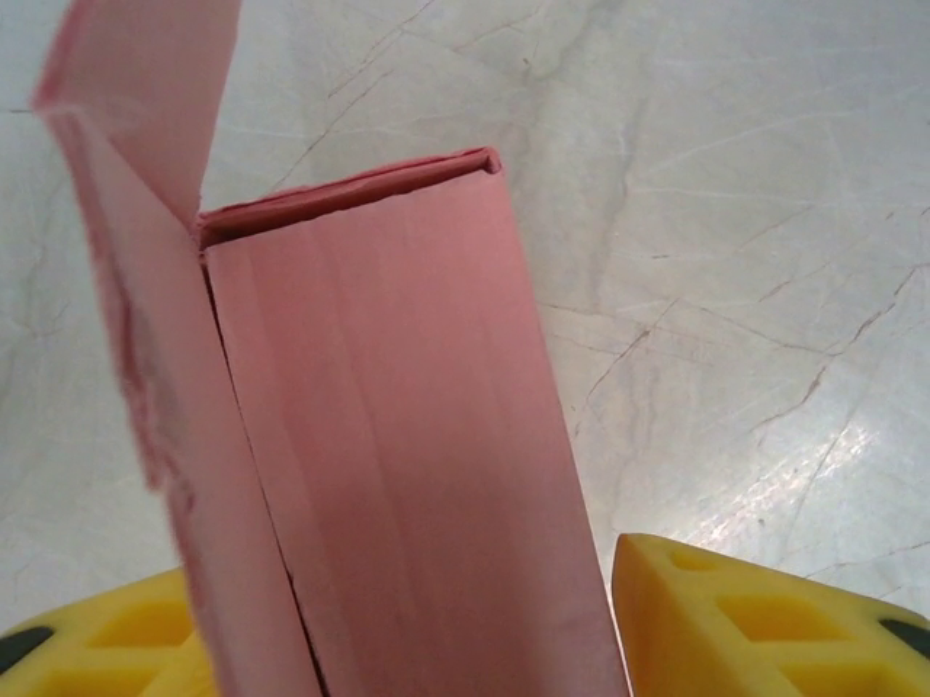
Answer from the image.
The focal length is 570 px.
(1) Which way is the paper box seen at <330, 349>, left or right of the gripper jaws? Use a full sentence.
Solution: To bring the tool in line with the paper box seen at <330, 349>, nudge it left.
